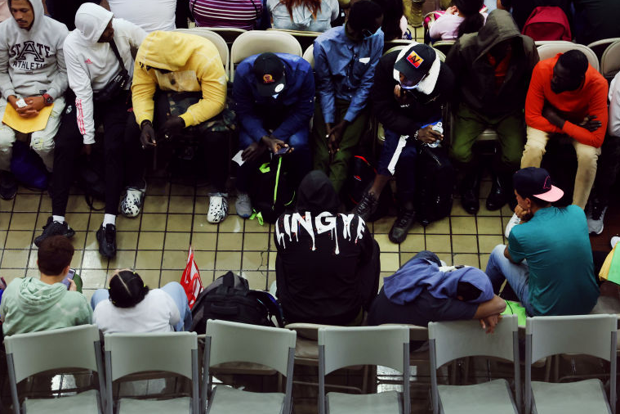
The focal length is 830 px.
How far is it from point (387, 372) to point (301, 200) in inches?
47.9

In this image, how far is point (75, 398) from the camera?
4.25 metres

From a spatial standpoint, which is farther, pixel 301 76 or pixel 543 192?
pixel 301 76

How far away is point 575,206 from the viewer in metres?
4.40

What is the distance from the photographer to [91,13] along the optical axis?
5.23m

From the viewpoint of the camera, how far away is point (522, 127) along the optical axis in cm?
539

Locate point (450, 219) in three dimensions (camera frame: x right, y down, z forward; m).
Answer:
(0.96, 0.09, 5.66)

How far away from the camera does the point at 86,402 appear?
4230 mm

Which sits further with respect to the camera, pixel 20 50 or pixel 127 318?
pixel 20 50

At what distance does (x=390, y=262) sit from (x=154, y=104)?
73.3 inches

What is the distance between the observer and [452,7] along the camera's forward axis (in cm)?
573

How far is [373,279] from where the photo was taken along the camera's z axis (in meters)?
4.63

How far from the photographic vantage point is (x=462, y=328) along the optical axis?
13.8 feet

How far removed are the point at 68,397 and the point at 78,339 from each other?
1.09 ft

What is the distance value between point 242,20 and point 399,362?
9.15ft

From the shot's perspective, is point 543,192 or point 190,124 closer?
point 543,192

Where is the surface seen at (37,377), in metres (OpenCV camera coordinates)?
(-1.55, 0.97, 4.78)

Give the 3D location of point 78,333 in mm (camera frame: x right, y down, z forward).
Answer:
(-1147, 624, 4142)

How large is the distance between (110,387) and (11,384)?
1.58 feet

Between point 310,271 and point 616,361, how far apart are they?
1626 mm

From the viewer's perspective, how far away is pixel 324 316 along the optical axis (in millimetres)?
4378
